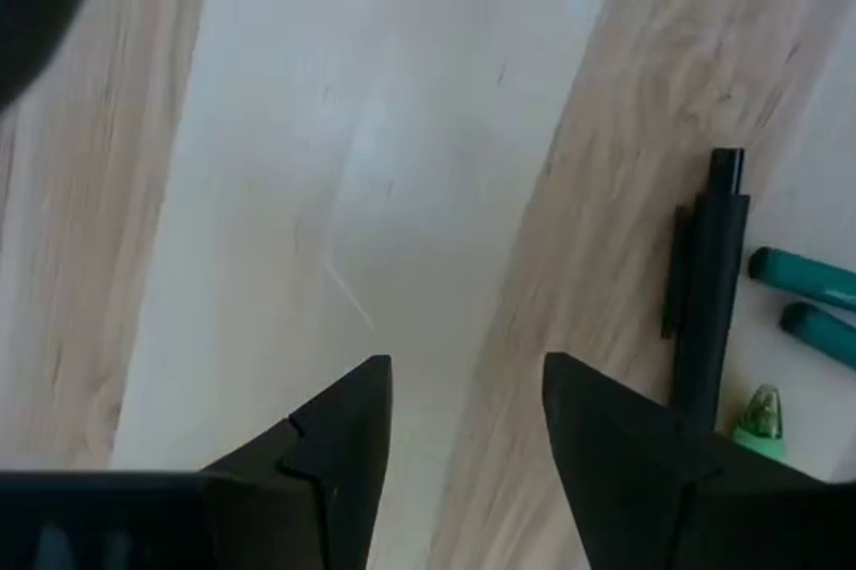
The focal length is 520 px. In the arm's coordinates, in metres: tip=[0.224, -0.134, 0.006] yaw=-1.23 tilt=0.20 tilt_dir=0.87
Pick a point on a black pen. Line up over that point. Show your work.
Black pen: pixel (710, 277)
Going straight down, the gripper lands at: (472, 350)
Gap right in the image ≈ 0.053 m
Gap up in the image ≈ 0.020 m
Image right, in the arm's axes = (cos(yaw), sin(yaw)) = (cos(-1.23), sin(-1.23)) = (0.334, -0.942)
Image up, in the arm's axes = (-sin(yaw), cos(yaw)) = (0.942, 0.334)
Move = gap right × image right + gap up × image up = 0.053 × (0.334, -0.942) + 0.020 × (0.942, 0.334) = (0.037, -0.043) m
New position = tip + move = (0.224, -0.134) + (0.037, -0.043) = (0.261, -0.177) m
Distance to move = √(0.037² + (-0.043)²) = 0.057 m
Lined up before the move (within 0.02 m)? 0.057 ≥ 0.02, so no
